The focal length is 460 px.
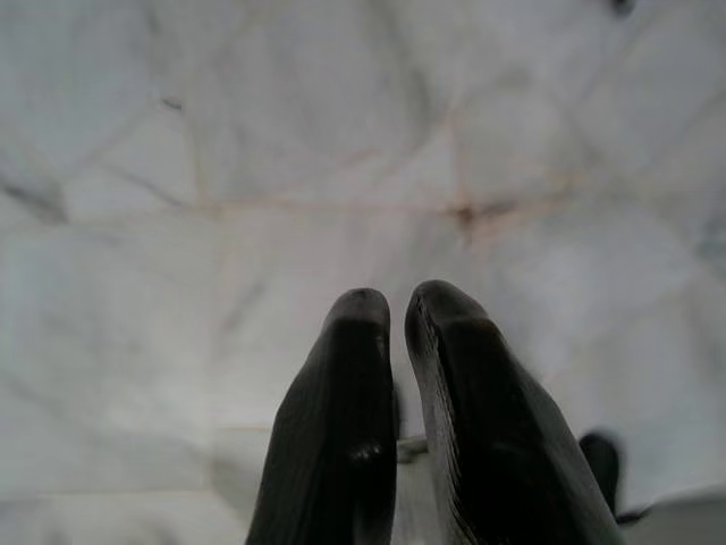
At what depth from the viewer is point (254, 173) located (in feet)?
2.30

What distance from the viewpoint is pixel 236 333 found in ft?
2.21

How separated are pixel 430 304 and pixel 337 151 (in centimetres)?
65.4

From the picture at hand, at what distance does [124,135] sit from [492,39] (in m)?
0.63

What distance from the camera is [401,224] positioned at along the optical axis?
2.265 ft

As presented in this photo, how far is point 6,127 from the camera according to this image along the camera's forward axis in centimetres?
77.7

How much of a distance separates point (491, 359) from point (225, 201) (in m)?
0.68

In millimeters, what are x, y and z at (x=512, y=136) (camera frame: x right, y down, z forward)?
(230, -210, 733)

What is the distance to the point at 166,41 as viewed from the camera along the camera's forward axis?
77.7 cm

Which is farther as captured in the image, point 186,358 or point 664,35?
point 664,35

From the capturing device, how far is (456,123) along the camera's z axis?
72.2 cm

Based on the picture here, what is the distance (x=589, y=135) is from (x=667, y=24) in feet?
0.82

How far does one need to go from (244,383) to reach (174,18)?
2.041 ft

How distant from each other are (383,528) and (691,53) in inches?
39.18

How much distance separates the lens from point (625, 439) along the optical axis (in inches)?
26.48

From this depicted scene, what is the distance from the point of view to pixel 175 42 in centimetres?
77.5

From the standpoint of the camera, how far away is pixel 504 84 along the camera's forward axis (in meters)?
0.75

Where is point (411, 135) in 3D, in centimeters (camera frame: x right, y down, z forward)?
(6.7, -20.5, 71.1)

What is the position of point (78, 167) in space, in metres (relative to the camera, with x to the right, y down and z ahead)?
(-0.480, -0.167, 0.759)
